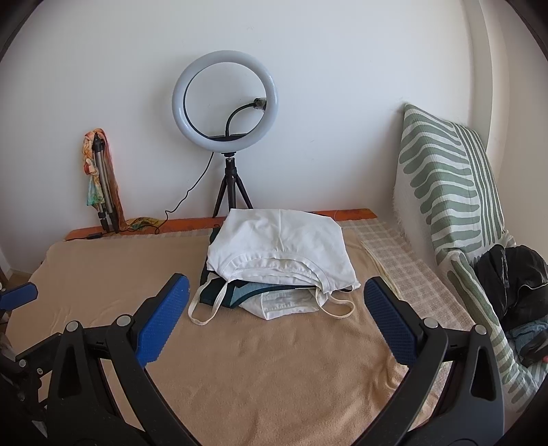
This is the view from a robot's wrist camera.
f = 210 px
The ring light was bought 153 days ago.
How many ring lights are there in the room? There is one ring light.
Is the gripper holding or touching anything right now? No, the gripper is open and isn't holding anything.
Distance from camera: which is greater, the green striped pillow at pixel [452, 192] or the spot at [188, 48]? green striped pillow at pixel [452, 192]
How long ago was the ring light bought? 153 days ago
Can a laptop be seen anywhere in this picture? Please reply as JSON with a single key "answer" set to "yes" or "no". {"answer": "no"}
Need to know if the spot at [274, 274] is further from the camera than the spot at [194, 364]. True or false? True
